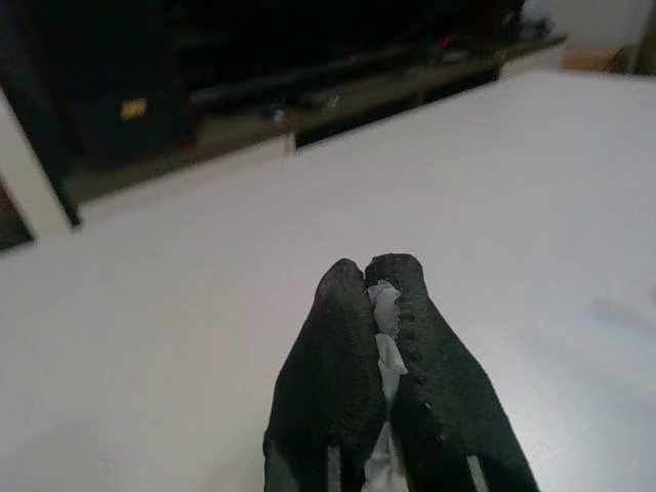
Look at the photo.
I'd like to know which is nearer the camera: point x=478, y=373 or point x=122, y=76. Point x=478, y=373
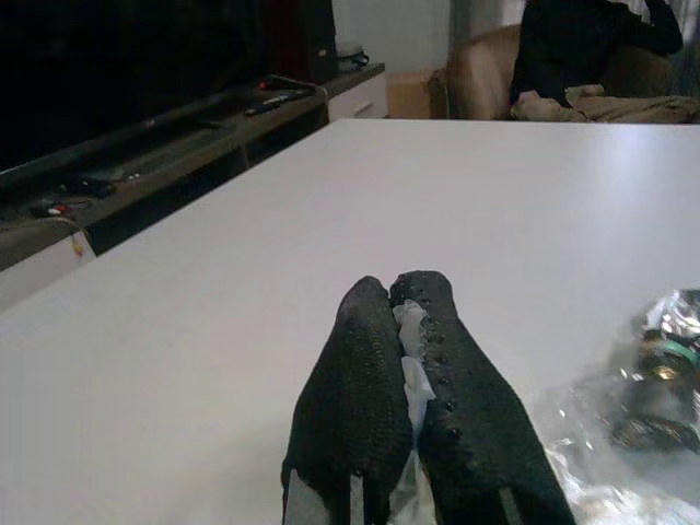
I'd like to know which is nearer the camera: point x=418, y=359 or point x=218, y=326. Point x=418, y=359
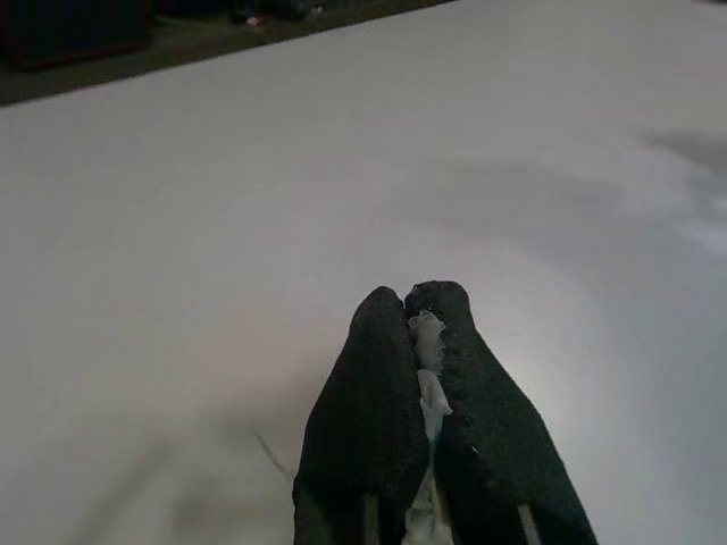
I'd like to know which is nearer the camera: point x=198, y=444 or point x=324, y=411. Point x=324, y=411
